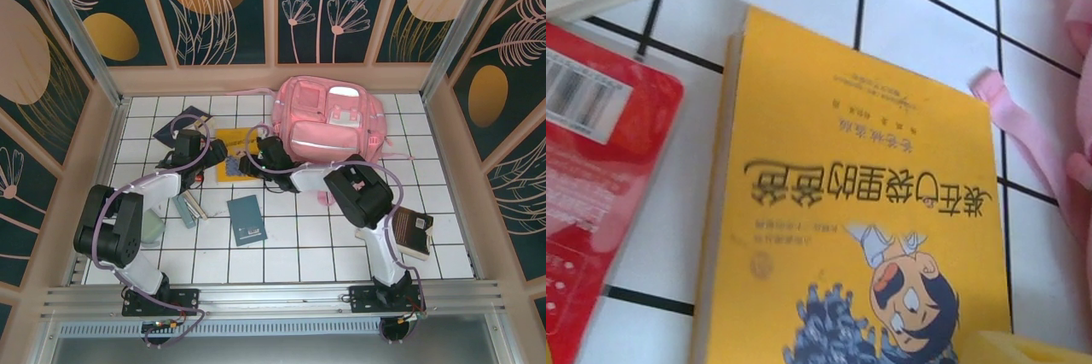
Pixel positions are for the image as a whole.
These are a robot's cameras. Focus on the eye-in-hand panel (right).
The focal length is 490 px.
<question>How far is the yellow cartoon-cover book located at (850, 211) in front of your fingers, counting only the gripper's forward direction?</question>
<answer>99 mm</answer>
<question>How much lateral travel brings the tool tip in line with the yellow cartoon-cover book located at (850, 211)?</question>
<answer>right by 38 mm</answer>
